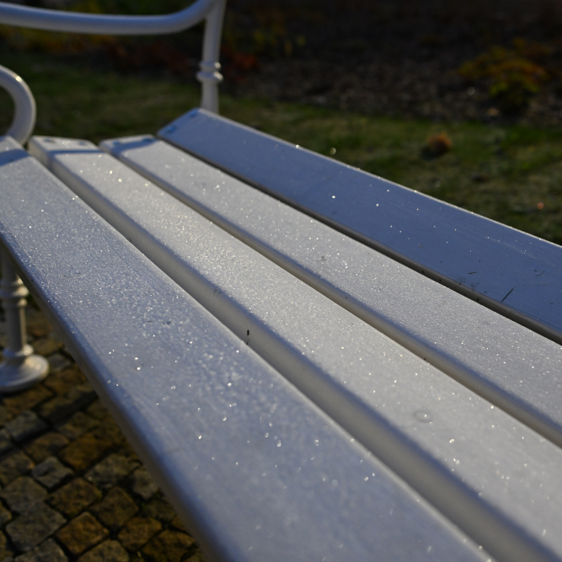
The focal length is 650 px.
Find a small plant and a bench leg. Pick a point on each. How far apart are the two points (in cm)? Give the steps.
Small plant: at (505, 77), depth ≈ 334.8 cm
Bench leg: at (17, 346), depth ≈ 135.7 cm
Difference in the image plane ≈ 187.8 cm
Depth difference = 334.8 − 135.7 = 199.1 cm
Distance = √(difference in the image plane² + depth difference²) = √(187.8² + 199.1²) = 273.7 cm
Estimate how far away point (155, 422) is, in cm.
62.5
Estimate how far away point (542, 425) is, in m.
0.639
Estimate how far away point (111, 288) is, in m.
0.772
